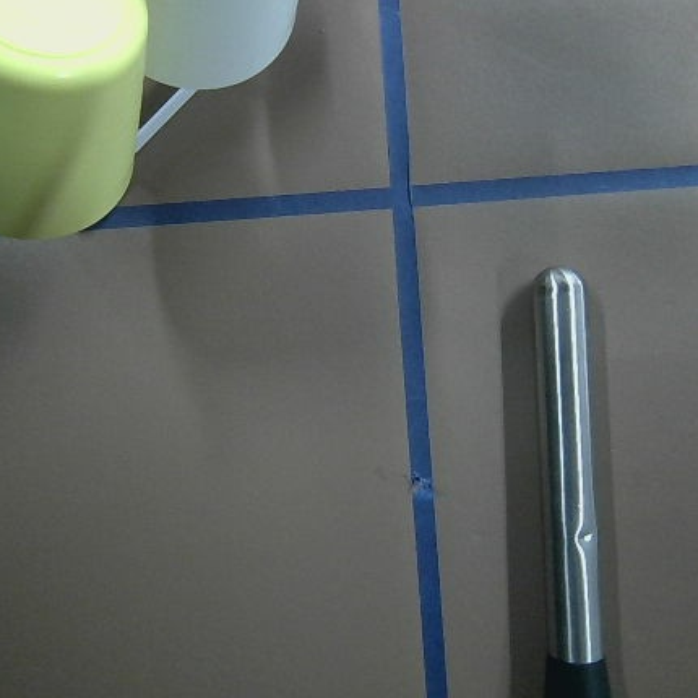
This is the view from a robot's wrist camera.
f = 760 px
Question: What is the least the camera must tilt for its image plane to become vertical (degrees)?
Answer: around 86 degrees

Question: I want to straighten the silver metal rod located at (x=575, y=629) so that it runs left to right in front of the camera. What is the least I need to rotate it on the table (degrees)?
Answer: around 87 degrees

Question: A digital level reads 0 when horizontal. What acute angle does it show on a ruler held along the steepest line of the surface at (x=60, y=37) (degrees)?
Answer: around 27 degrees

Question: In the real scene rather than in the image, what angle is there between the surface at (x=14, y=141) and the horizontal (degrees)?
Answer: around 63 degrees

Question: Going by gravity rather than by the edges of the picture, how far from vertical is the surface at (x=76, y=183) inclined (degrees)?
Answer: around 16 degrees

